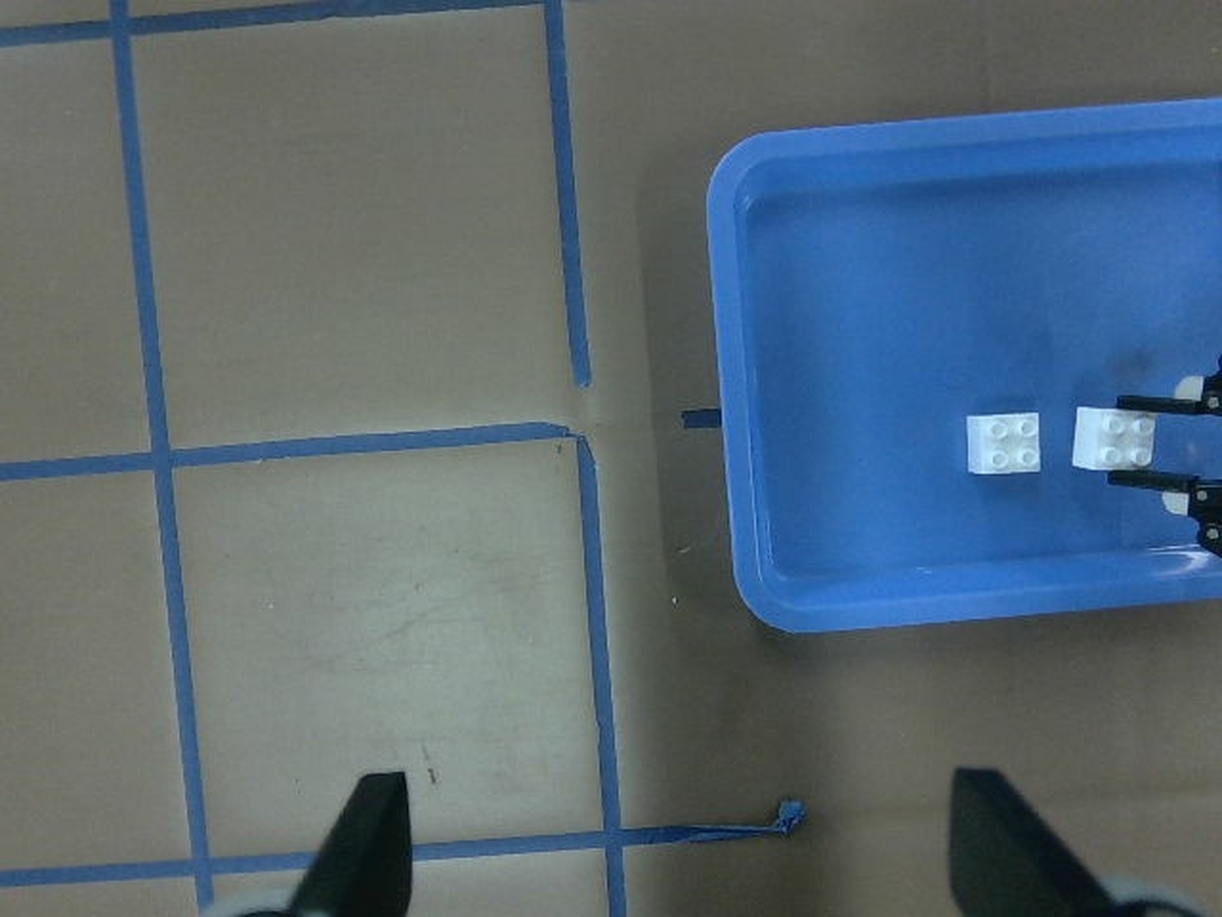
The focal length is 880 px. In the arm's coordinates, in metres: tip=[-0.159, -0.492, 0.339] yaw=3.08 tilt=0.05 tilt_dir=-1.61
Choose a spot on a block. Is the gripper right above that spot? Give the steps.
Block: pixel (1003, 440)
Going straight down, the gripper lands at: (639, 529)
Offset right in the picture: about 0.198 m
Offset up in the picture: about 0.049 m
Picture right, in the arm's axes = (cos(yaw), sin(yaw)) = (cos(3.08), sin(3.08)) = (-0.998, 0.062)
Picture up, in the arm's axes = (-sin(yaw), cos(yaw)) = (-0.062, -0.998)
Move = offset right * picture right + offset up * picture up = 0.198 * (-0.998, 0.062) + 0.049 * (-0.062, -0.998) = (-0.201, -0.037) m
Goal = tip + move = (-0.159, -0.492) + (-0.201, -0.037) = (-0.360, -0.529) m
Distance to move = sqrt((-0.201)^2 + (-0.037)^2) = 0.204 m
Lined up (within 0.02 m)? 0.204 >= 0.02, so no
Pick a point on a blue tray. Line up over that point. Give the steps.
Blue tray: pixel (919, 276)
Going straight down, the gripper lands at: (639, 529)
Offset right in the picture: about 0.159 m
Offset up in the picture: about 0.142 m
Picture right, in the arm's axes = (cos(yaw), sin(yaw)) = (cos(3.08), sin(3.08)) = (-0.998, 0.062)
Picture up, in the arm's axes = (-sin(yaw), cos(yaw)) = (-0.062, -0.998)
Move = offset right * picture right + offset up * picture up = 0.159 * (-0.998, 0.062) + 0.142 * (-0.062, -0.998) = (-0.167, -0.132) m
Goal = tip + move = (-0.159, -0.492) + (-0.167, -0.132) = (-0.326, -0.624) m
Distance to move = sqrt((-0.167)^2 + (-0.132)^2) = 0.213 m
Lined up to begin with (within 0.02 m)? 0.213 >= 0.02, so no
